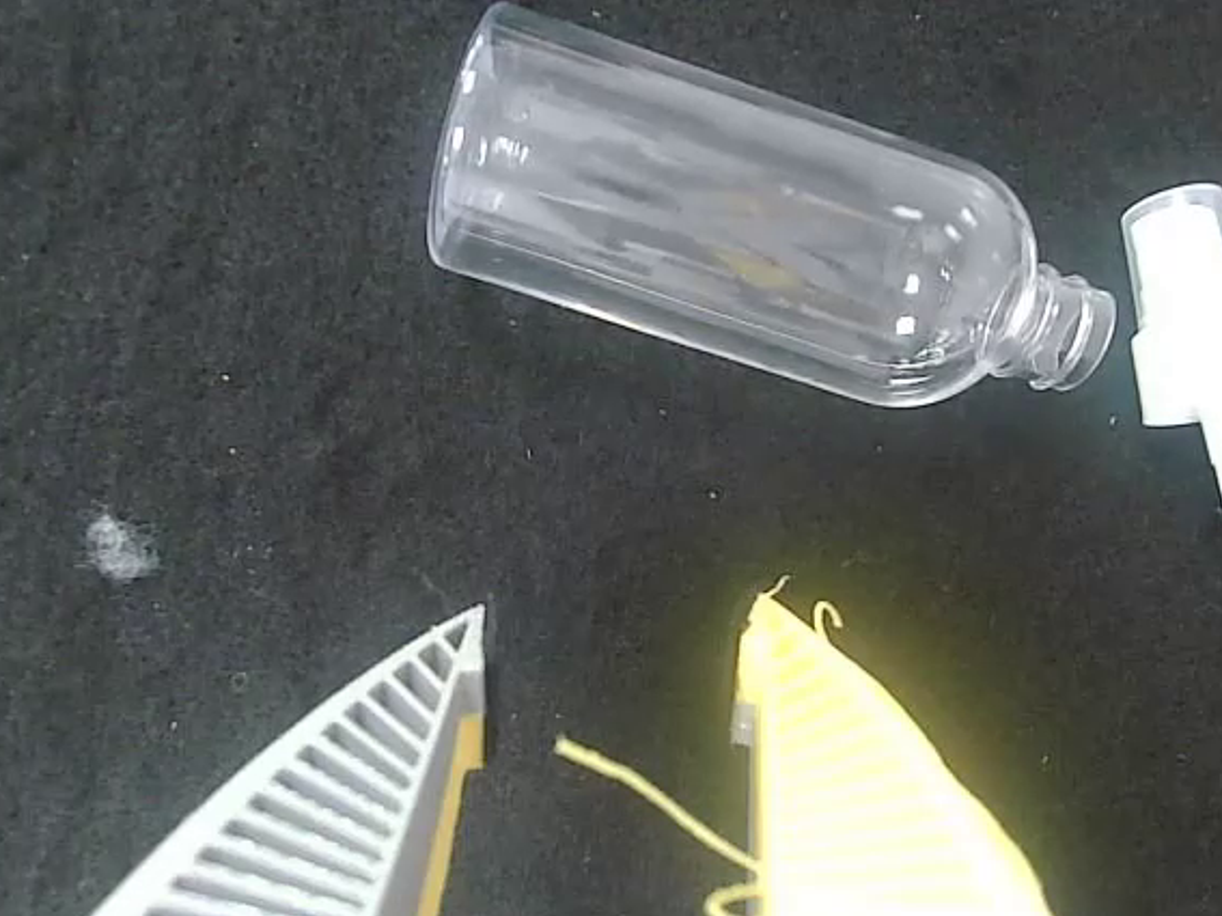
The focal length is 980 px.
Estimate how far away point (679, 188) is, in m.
0.154
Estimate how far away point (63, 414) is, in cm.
16.9
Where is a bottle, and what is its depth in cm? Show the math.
Pixel: (628, 186)
Edges: (444, 125), (1108, 340)
Size in the image = √((1108 − 444)² + (340 − 125)²) = 698 px
Actual size ≈ 11.5 cm
Distance from the camera = focal length × actual size / size in the image = 980 × 11.5 / 698 = 16.1 cm
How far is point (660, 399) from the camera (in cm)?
18.3
